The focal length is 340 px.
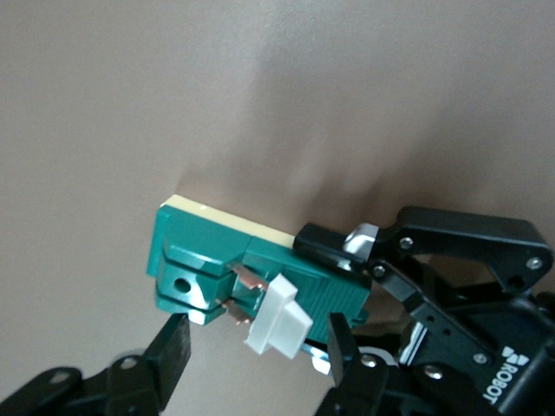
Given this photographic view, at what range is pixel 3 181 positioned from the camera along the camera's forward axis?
204 millimetres

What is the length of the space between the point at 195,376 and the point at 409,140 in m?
0.213

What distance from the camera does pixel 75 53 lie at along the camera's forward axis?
0.169 meters

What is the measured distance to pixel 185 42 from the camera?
0.524 ft

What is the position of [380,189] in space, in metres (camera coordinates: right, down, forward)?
(0.051, -0.010, 0.171)

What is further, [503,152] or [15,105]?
[15,105]

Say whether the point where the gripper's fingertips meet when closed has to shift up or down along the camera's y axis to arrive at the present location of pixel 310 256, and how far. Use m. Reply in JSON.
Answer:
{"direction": "up", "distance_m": 0.036}

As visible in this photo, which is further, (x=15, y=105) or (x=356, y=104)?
(x=15, y=105)

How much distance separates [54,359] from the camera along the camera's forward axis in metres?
0.257

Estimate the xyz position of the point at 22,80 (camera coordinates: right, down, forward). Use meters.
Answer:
(-0.138, -0.069, 0.179)

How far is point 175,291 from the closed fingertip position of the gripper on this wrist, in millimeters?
44

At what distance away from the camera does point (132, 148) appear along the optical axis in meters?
0.183

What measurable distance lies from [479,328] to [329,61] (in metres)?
0.136

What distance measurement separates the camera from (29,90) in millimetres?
180

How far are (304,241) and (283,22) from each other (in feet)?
0.334

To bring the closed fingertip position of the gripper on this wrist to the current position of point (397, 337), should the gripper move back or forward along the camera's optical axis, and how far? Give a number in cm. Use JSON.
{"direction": "forward", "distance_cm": 3.0}

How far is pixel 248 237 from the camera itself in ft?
0.570

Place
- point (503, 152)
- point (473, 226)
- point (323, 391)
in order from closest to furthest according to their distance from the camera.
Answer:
point (473, 226) < point (503, 152) < point (323, 391)

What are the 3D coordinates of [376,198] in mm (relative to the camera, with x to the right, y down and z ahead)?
(50, -6, 173)

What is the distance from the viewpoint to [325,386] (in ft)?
0.741

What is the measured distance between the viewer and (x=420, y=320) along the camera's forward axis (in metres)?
0.149

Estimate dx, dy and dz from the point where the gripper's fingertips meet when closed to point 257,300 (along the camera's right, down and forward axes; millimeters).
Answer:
(-1, -13, 9)

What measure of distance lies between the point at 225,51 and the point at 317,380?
20.8 cm

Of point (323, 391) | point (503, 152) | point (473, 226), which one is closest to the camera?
point (473, 226)

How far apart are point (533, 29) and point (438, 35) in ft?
0.122

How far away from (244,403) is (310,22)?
0.248m
